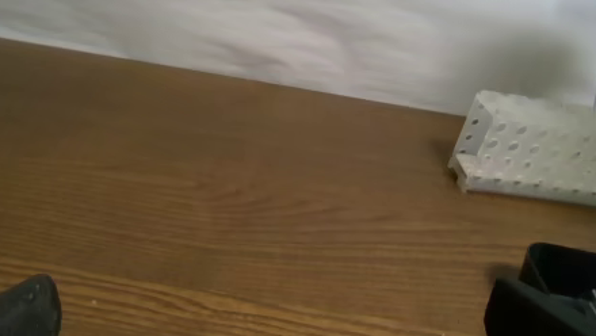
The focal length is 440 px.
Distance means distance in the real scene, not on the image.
dist pixel (121, 225) to pixel (266, 186)? A rough figure will do. Answer: 14 centimetres
What is the depth value of pixel (217, 214)? A rough figure will do. Answer: 38 centimetres
How far is pixel (336, 165) away from pixel (217, 214)? A rough figure will do. Answer: 15 centimetres
Would pixel (121, 225) be farther from the viewpoint than pixel (186, 138)? Reply YES or NO. Answer: NO
please estimate depth for pixel (65, 184)
A rough figure will do. Answer: 37 centimetres
Distance, pixel (65, 184) to pixel (186, 138)? A rough figure will do. Answer: 13 centimetres
In this photo, does pixel (336, 165) lie less than 100 centimetres from the point the shot was taken from? Reply YES or NO. Answer: YES
What's the distance to pixel (266, 186) from the camera position? A rough figure will do. Answer: 42 centimetres
